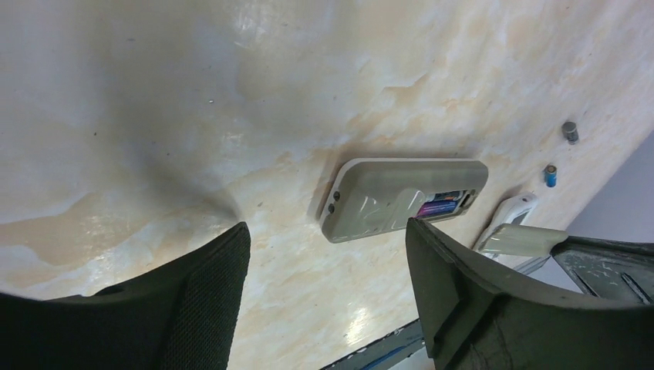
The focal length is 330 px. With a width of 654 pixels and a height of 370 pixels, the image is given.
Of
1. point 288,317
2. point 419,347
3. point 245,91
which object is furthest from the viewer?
point 419,347

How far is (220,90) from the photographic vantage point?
112mm

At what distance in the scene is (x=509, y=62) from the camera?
7.77 inches

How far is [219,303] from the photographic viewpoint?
0.342 ft

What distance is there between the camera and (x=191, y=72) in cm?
10.3

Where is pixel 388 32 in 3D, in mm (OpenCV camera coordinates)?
(23, -62, 136)

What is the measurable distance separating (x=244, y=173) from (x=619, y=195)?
780 millimetres

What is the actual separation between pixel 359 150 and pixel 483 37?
0.283 ft

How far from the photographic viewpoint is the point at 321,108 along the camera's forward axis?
5.55 inches

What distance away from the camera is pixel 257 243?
0.171 metres

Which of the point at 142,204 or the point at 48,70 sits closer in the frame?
the point at 48,70

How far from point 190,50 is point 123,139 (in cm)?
3.5

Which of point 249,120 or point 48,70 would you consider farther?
point 249,120

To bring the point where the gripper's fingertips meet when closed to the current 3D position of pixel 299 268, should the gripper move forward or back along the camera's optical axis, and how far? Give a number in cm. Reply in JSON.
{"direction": "forward", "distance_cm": 5.8}

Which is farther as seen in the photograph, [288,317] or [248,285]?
[288,317]

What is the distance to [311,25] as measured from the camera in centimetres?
11.6

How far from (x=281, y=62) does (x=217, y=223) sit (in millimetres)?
75

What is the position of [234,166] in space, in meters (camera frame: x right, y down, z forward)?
(-0.040, -0.007, 0.134)

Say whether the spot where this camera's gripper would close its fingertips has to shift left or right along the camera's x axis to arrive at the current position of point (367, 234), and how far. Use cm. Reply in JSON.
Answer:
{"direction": "right", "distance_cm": 2.0}

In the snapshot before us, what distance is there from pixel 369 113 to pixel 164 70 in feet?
0.295

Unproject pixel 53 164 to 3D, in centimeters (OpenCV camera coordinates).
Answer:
(-8.3, -0.6, 9.8)

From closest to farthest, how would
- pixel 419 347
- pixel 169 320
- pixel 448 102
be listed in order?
pixel 169 320
pixel 448 102
pixel 419 347

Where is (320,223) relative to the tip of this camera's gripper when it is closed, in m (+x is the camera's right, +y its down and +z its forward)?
(-0.007, 0.002, 0.036)

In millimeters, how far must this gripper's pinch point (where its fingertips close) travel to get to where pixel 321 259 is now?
72

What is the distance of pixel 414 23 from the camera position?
14.0 centimetres

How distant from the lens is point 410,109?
17.4 cm

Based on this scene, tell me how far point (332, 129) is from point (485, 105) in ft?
0.387
